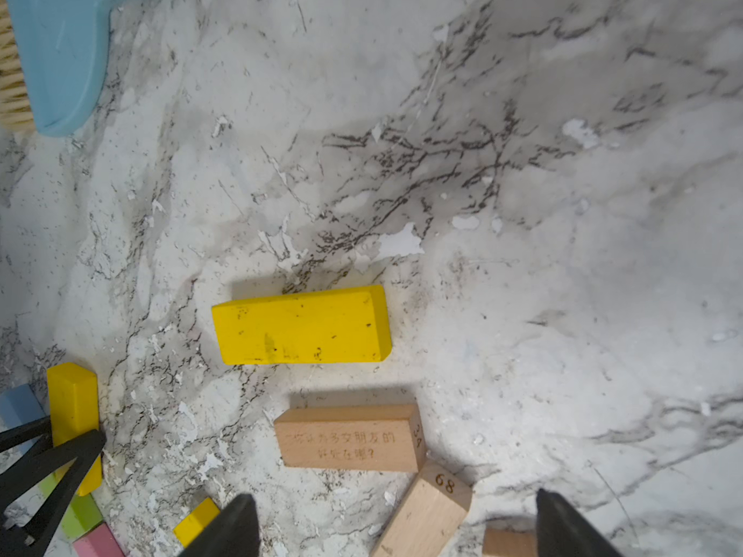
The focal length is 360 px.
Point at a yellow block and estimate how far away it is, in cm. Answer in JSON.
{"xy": [328, 326], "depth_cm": 16.1}
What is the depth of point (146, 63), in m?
0.18
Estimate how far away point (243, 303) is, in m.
0.18
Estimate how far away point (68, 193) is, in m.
0.23
